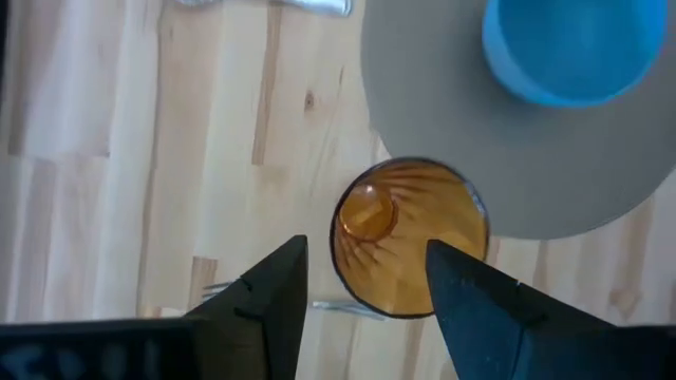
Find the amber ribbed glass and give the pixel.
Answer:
[410,235]

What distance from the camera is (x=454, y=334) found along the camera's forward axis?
0.086 metres

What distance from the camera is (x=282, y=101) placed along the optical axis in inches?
13.08

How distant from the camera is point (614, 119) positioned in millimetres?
362

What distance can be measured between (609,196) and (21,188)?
23.23 inches

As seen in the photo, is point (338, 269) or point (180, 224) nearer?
point (338, 269)

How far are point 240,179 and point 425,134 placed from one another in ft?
0.620

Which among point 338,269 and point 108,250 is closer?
point 338,269

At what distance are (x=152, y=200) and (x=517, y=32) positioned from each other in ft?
1.287

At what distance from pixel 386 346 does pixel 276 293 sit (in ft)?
1.051

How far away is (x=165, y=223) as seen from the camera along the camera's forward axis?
0.327 m

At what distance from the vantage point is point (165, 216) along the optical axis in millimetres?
327

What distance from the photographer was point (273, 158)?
33.4 centimetres

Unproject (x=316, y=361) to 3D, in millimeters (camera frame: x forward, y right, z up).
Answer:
(346, -25, -171)

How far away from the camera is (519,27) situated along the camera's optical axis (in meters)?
0.336

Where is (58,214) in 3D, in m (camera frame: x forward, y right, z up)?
(0.318, -0.266, -0.021)

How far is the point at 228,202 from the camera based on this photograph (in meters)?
0.332
